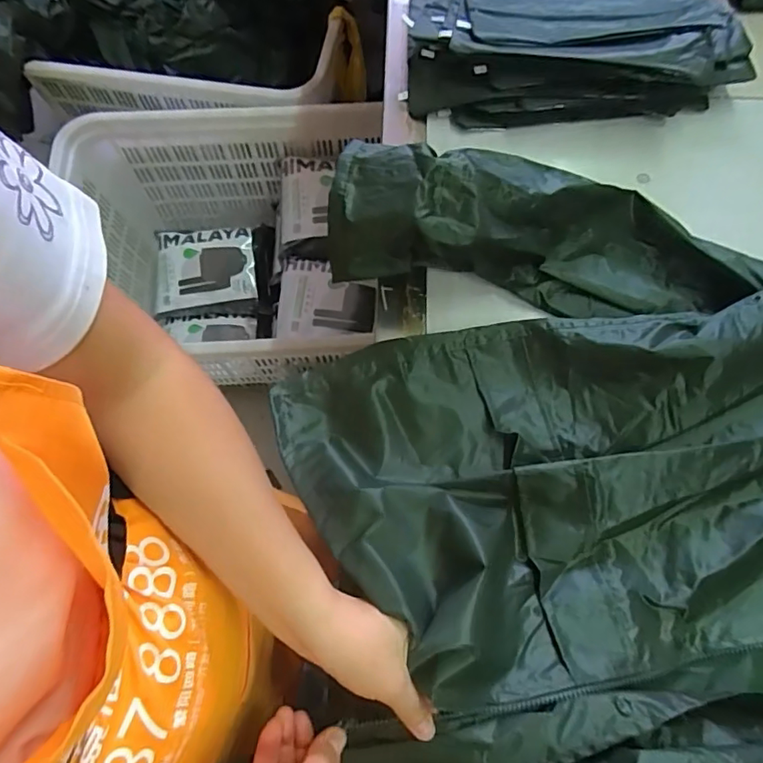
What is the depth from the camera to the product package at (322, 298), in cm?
113.4
